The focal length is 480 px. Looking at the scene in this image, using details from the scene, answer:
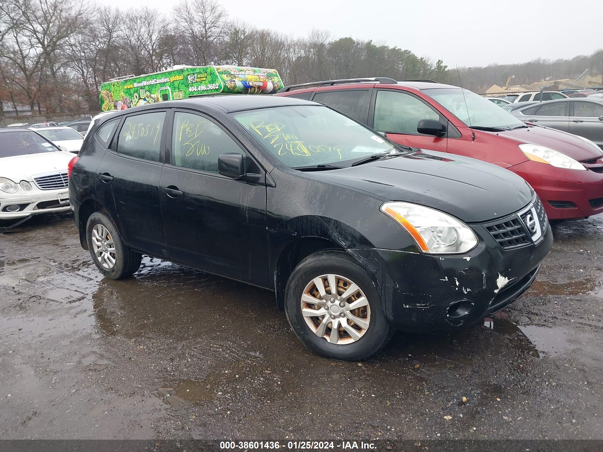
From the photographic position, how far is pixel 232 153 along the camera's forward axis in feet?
11.3

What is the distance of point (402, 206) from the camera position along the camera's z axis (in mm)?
2889

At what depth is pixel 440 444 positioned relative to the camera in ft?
7.82

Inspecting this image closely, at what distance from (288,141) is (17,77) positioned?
50491mm

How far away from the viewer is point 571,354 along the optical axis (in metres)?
3.08

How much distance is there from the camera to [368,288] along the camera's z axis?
2.91m

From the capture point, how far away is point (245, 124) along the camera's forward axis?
3744 mm

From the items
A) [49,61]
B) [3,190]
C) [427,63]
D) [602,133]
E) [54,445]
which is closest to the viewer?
[54,445]

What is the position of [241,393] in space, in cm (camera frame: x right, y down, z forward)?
(-36, 102, 291)

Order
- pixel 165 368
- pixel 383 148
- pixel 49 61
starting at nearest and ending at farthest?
1. pixel 165 368
2. pixel 383 148
3. pixel 49 61

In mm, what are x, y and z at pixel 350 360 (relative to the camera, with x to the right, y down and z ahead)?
(320, 878, 3125)

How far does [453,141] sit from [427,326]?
11.0 ft

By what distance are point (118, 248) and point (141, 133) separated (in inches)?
46.3

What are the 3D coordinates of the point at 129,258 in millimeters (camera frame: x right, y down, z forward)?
(-1738, 328, 4840)

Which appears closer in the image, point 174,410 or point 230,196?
point 174,410

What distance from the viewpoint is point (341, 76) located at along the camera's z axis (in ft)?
188

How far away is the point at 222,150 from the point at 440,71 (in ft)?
187

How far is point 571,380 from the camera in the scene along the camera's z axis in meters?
2.80

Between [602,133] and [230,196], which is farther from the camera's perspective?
[602,133]

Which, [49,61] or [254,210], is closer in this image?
[254,210]

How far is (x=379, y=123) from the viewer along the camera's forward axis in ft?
20.5

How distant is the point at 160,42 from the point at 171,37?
1601 millimetres

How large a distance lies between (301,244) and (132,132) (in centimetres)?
231
